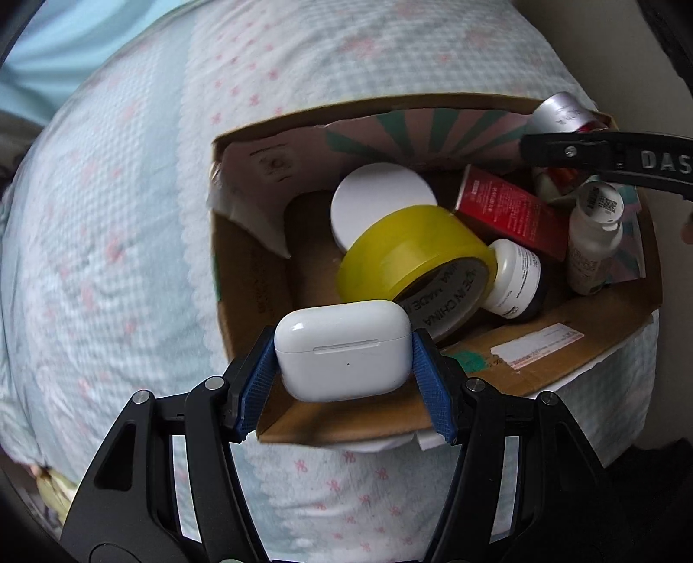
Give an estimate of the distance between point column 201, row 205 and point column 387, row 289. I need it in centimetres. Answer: Around 21.6 cm.
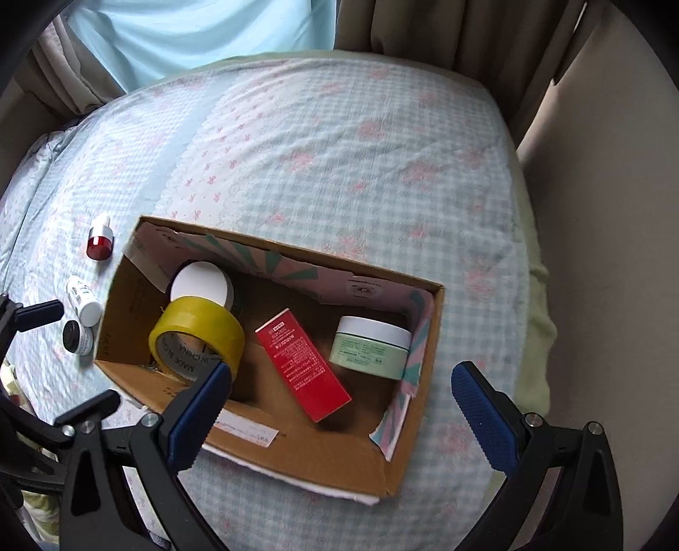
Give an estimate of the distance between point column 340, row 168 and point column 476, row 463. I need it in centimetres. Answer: Around 40.3 cm.
